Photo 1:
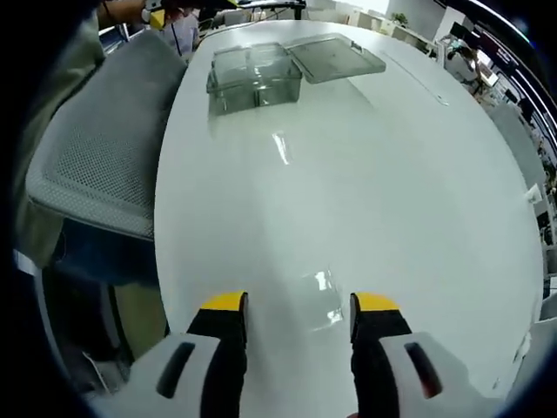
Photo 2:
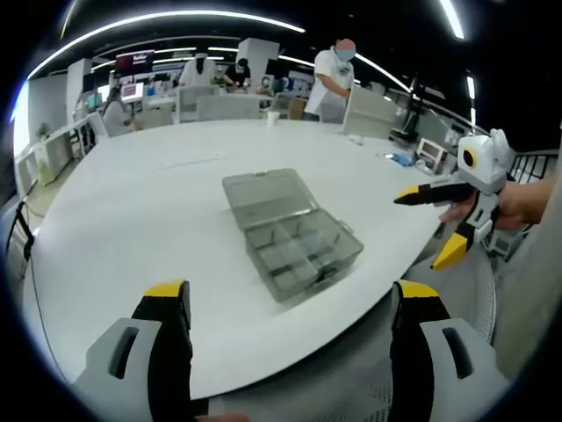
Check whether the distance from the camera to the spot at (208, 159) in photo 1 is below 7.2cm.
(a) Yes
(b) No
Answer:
b
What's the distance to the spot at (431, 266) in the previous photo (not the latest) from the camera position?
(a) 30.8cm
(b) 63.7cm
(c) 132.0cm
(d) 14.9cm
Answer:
d
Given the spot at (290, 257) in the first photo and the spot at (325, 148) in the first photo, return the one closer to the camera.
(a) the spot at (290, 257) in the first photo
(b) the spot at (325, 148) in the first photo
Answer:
a
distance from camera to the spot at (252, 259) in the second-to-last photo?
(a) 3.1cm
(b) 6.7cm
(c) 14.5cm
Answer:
c
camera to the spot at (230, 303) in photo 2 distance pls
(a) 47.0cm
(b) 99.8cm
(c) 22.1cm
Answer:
c
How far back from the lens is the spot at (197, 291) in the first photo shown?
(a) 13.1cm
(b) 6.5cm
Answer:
a
